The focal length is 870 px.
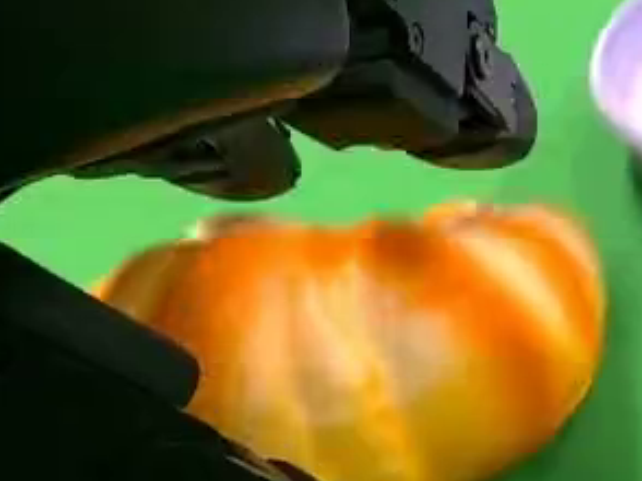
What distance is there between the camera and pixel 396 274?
0.455ft

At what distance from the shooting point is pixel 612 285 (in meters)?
0.187

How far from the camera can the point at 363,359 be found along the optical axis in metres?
0.130

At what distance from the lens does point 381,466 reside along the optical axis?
0.126 m

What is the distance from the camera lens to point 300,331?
0.133 metres

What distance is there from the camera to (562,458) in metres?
0.149

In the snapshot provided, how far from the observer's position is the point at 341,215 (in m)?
0.263

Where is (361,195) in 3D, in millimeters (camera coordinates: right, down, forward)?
(13, -14, 270)

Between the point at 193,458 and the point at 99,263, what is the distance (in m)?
0.212

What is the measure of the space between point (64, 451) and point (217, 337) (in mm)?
47

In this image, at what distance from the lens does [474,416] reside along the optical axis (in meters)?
0.131

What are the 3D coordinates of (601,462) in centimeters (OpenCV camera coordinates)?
(4.9, 3.9, 14.5)

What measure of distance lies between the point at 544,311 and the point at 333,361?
1.42 inches

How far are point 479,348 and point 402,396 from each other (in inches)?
0.57

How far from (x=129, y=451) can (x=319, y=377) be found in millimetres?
44

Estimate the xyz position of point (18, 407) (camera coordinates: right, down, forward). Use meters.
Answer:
(-0.030, 0.017, 0.085)

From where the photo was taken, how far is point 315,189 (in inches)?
11.26
